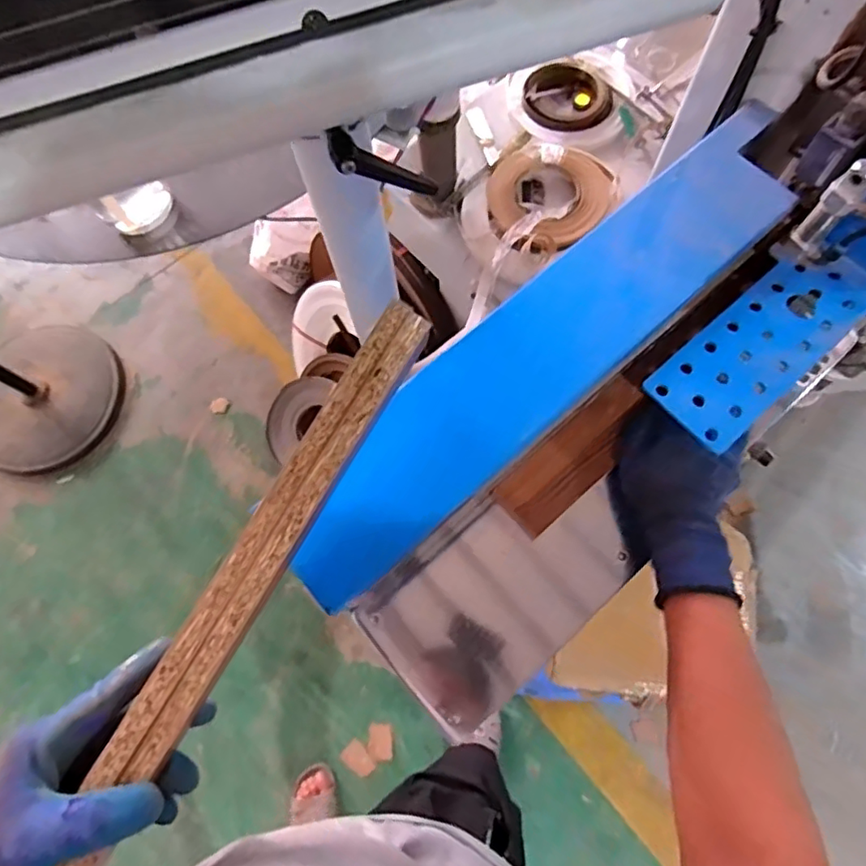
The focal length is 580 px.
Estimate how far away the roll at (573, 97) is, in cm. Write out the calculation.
Endpoints: (522, 96), (613, 97)
Actual size ≈ 16.6 cm
Size in the image = √((613 - 522)² + (97 - 96)²) = 91 px
Distance = focal length · actual size / size in the image = 580 · 16.6 / 91 = 105.8 cm
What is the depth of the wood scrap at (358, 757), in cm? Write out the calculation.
Endpoints: (346, 746), (372, 772)
Actual size ≈ 8.2 cm
Size in the image = √((372 - 346)² + (772 - 746)²) = 37 px
Distance = focal length · actual size / size in the image = 580 · 8.2 / 37 = 128.5 cm
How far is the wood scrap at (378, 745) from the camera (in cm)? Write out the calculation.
Endpoints: (380, 722), (380, 763)
Actual size ≈ 9.1 cm
Size in the image = 763 - 722 = 41 px
Distance = focal length · actual size / size in the image = 580 · 9.1 / 41 = 128.7 cm
